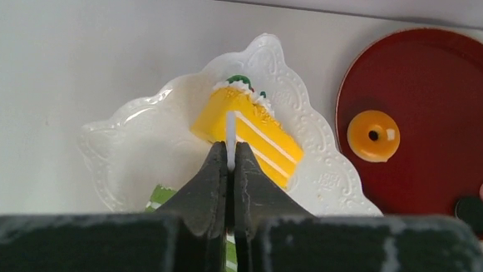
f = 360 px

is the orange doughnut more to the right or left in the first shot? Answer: right
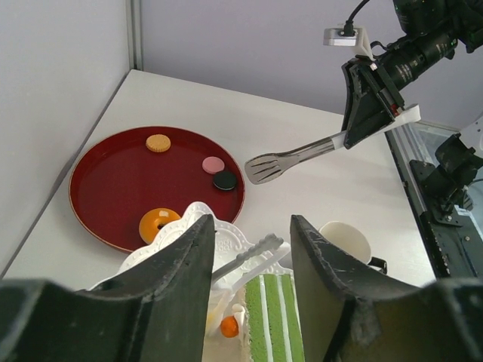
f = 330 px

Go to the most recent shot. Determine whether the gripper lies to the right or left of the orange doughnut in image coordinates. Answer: right
